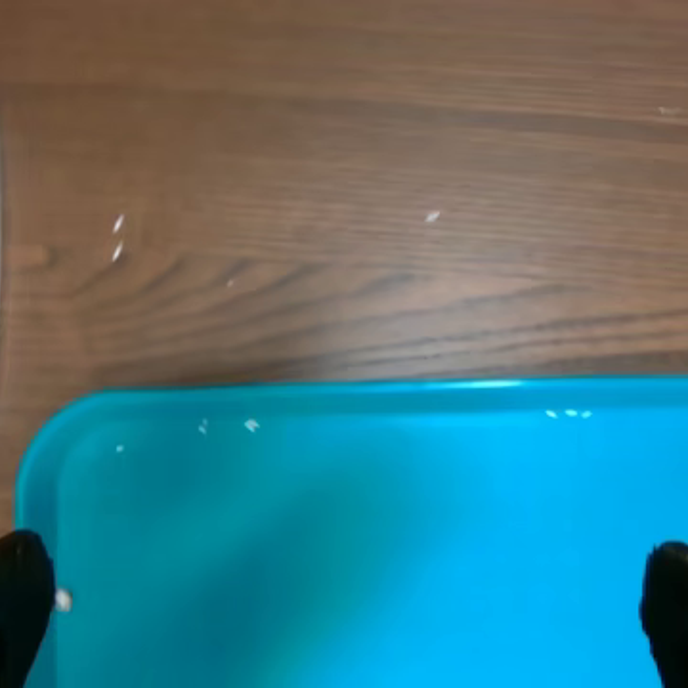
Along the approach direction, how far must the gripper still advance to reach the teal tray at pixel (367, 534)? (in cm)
The teal tray: 16.4 cm.
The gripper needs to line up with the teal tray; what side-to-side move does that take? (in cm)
Estimate: 0.9 cm to the right.
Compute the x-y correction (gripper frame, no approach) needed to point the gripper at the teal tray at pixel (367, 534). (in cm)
Move the gripper 0.9 cm to the right and 14.7 cm down.
